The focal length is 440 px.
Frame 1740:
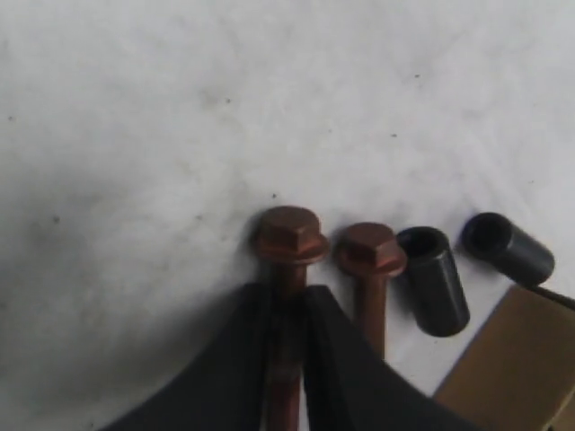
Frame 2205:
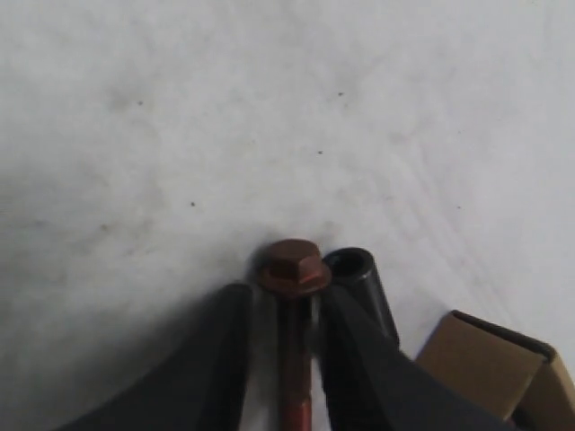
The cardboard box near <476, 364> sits 0.157 m from the camera.
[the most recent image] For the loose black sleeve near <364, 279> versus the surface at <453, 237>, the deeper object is the surface at <453, 237>.
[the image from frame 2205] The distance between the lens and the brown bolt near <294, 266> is 0.111 m.
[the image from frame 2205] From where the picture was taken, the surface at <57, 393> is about 0.096 m away.
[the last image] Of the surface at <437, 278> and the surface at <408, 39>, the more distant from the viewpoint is the surface at <437, 278>.
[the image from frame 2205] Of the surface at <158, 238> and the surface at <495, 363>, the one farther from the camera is the surface at <495, 363>.
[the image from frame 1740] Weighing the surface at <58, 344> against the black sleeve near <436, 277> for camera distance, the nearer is the surface at <58, 344>.
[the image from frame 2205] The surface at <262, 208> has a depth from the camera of 0.120 m.
